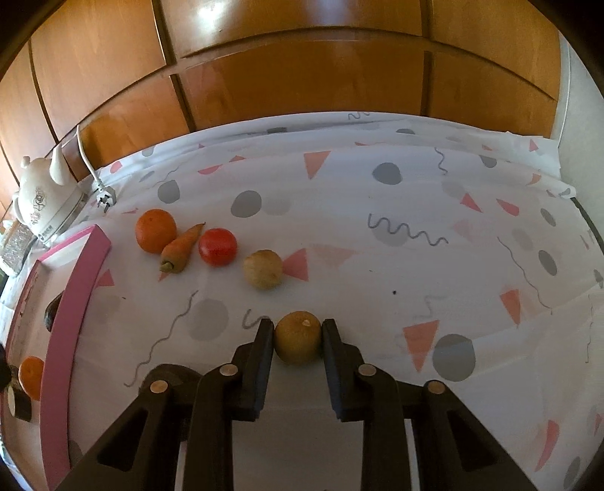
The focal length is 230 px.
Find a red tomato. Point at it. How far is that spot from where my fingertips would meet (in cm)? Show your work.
Where the fingertips would meet: pixel (298, 327), depth ≈ 12.9 cm
Red tomato: pixel (217, 243), depth ≈ 15.6 cm
Ahead = object depth - fingertip depth = 15.6 - 12.9 = 2.7 cm
Right of the fingertips ≈ -5.7 cm
Down from the fingertips ≈ -5.1 cm
Distance = √(ahead² + right² + down²) = √(2.7² + (-5.7)² + (-5.1)²) = 8.1 cm
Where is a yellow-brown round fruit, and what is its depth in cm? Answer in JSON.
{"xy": [298, 329], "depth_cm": 11.0}
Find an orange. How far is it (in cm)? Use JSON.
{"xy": [156, 226], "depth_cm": 16.5}
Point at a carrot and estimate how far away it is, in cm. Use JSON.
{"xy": [174, 254], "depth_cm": 16.0}
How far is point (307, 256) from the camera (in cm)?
16.3
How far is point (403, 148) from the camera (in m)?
0.194
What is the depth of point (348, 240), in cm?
16.7
